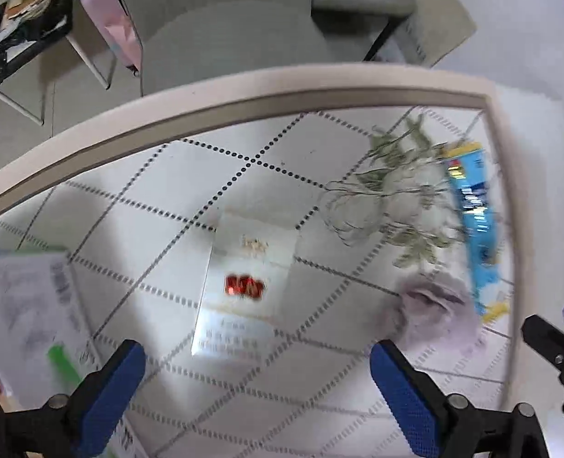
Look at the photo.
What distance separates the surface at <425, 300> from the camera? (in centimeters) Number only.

18.5

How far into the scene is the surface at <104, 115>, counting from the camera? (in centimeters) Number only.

18.1

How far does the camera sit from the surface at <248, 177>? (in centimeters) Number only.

19.8

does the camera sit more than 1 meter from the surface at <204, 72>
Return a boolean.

False

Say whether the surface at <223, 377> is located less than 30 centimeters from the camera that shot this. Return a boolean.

True

